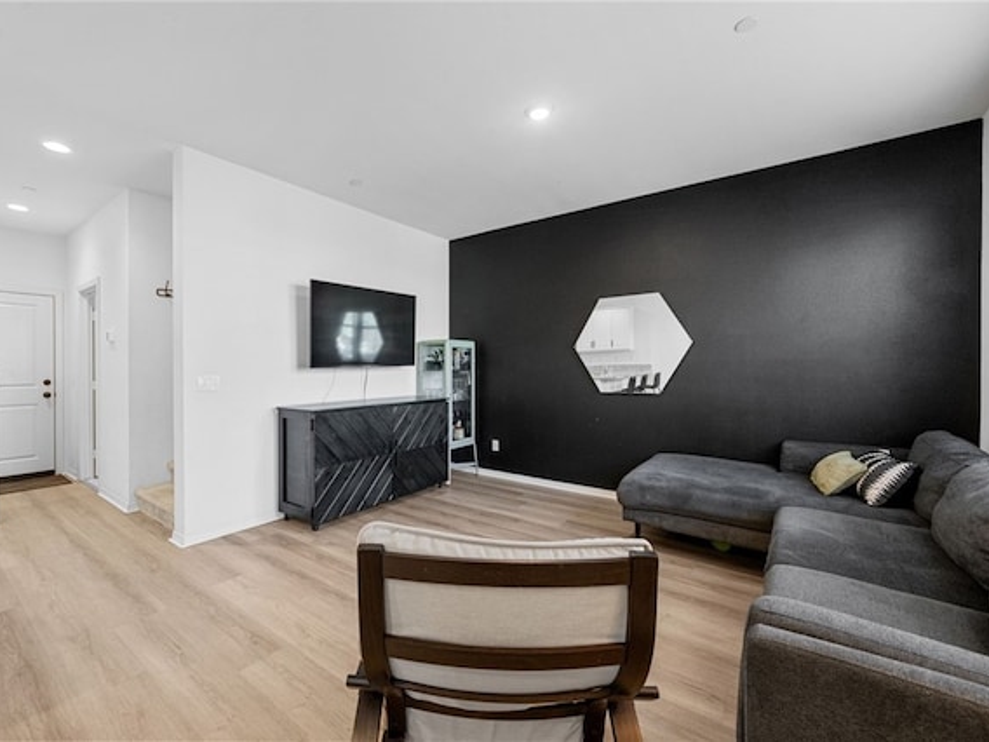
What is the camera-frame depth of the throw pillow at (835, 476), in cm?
272.9
